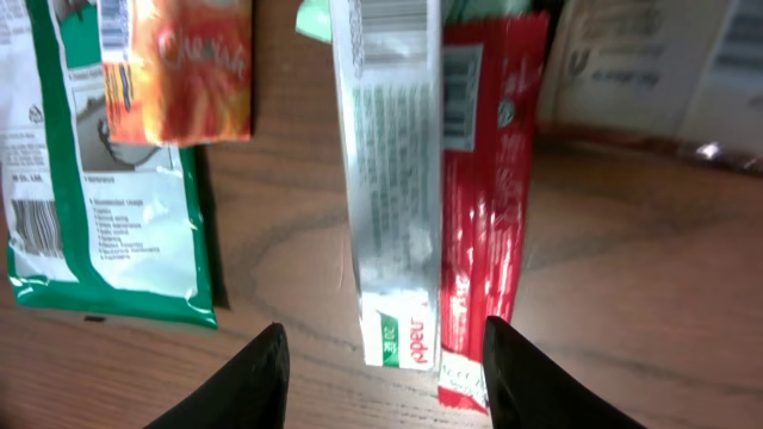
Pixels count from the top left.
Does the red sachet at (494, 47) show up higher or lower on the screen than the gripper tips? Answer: higher
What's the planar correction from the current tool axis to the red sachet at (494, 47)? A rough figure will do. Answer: right by 0.03 m; up by 0.07 m
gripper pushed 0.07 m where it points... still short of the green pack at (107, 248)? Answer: yes
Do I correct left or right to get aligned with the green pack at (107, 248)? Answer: left
